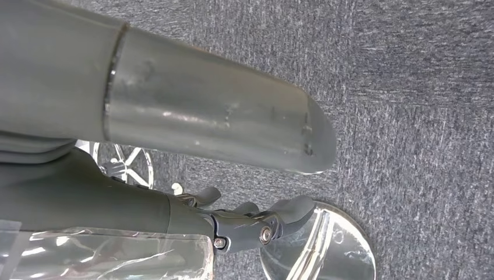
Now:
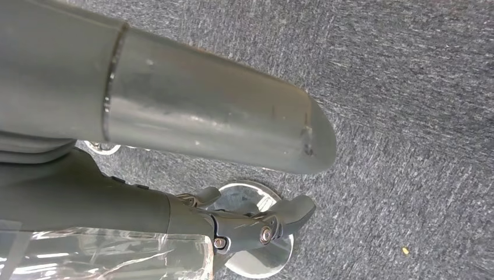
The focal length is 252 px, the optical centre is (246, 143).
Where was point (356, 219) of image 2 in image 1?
[444, 215]
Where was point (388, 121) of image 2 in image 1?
[451, 93]
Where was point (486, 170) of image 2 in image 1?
out of view
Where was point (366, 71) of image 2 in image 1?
[407, 47]
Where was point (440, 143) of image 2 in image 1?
out of view
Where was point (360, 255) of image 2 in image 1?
[464, 259]
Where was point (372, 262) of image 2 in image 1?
[482, 264]
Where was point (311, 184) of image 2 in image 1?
[376, 186]
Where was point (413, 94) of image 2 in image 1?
[472, 56]
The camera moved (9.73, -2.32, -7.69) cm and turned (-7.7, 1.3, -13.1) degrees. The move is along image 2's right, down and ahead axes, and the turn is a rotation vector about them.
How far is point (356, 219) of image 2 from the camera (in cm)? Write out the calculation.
Same point in image 1: (444, 215)
Lens distortion: small
Without the rotation = (444, 215) rotated by (7.7, -1.3, 13.1) degrees = (411, 218)
Disparity in x = 411 − 356 = 55 px
Pixels from centre = 411 − 246 = 165 px
Depth = (focal length × move right − pixels from centre × move ahead) ÷ disparity = (252 × 9.73 − 165 × (-7.69)) ÷ 55 = (2451.96 − (-1268.85)) ÷ 55 = 3720.81 ÷ 55 = 67.7 cm
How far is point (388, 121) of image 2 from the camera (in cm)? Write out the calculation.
Same point in image 1: (451, 93)
Lens distortion: small
Without the rotation = (451, 93) rotated by (7.7, -1.3, 13.1) degrees = (456, 106)
Disparity in x = 456 − 388 = 68 px
Pixels from centre = 456 − 246 = 210 px
Depth = (focal length × move right − pixels from centre × move ahead) ÷ disparity = (252 × 9.73 − 210 × (-7.69)) ÷ 68 = (2451.96 − (-1614.9)) ÷ 68 = 4066.86 ÷ 68 = 59.8 cm
